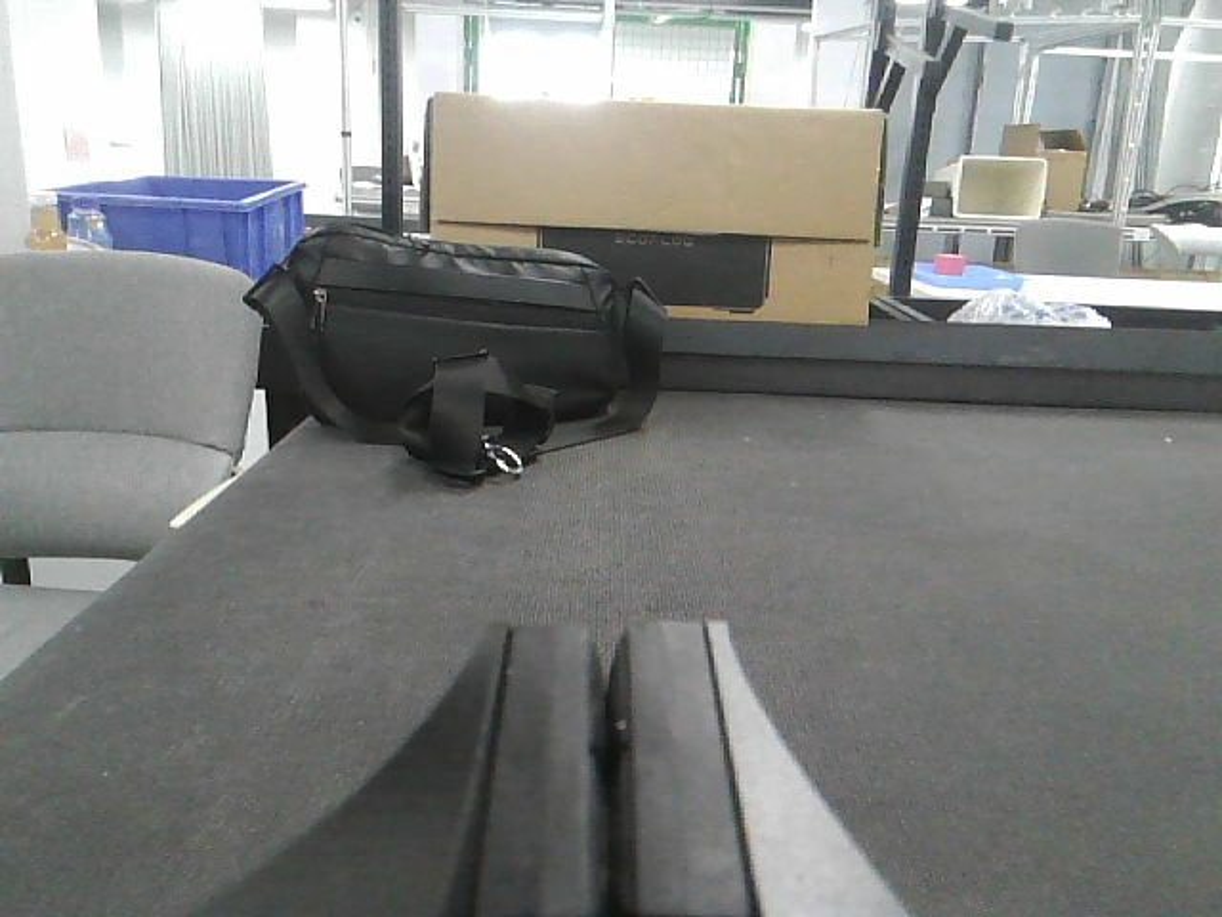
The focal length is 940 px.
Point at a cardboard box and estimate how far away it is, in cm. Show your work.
Location: (739, 209)
Endpoints: (429, 199), (875, 218)
Apparent size = sqrt((875 - 429)^2 + (218 - 199)^2) = 446 px
Physical size ≈ 44.8 cm
Depth = focal length * physical size / apparent size = 940 * 44.8 / 446 = 94.4 cm
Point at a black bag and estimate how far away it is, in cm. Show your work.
Location: (558, 339)
Endpoints: (277, 337), (658, 381)
Apparent size = sqrt((658 - 277)^2 + (381 - 337)^2) = 384 px
Physical size ≈ 32.5 cm
Depth = focal length * physical size / apparent size = 940 * 32.5 / 384 = 79.6 cm
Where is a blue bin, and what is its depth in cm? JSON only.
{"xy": [243, 224], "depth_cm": 151.0}
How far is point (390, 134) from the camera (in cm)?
187.0
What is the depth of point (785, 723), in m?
0.40
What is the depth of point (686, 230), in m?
0.94
